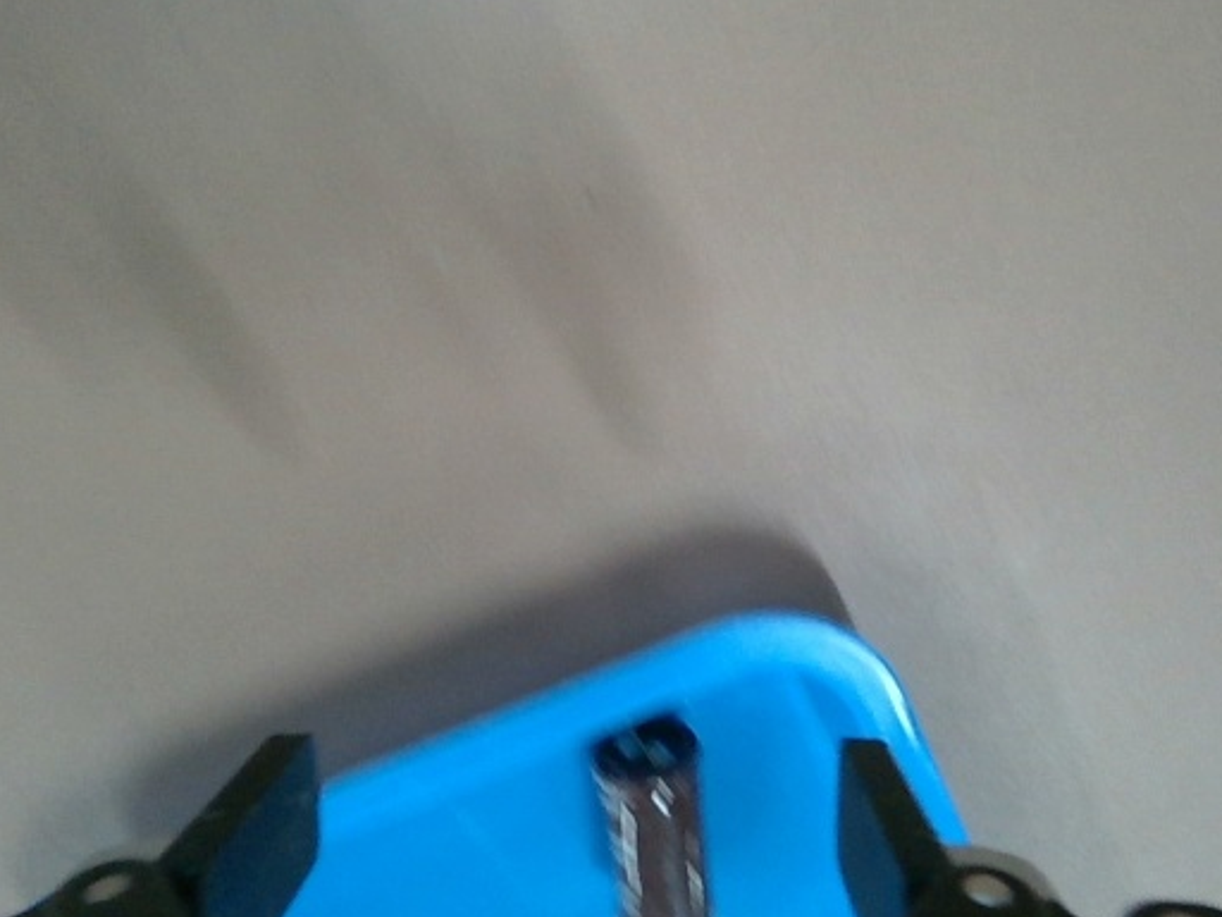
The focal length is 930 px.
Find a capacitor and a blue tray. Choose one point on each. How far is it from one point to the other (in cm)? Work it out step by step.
Capacitor: pixel (652, 832), depth ≈ 24.4 cm
Blue tray: pixel (772, 681), depth ≈ 26.3 cm
Gap in the image plane ≈ 4.9 cm
Depth gap = 26.3 − 24.4 = 1.9 cm
Distance = √(gap in the image plane² + depth gap²) = √(4.9² + 1.9²) = 5.3 cm
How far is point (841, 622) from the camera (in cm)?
26.1
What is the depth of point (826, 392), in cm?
24.0
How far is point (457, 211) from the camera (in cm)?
22.3
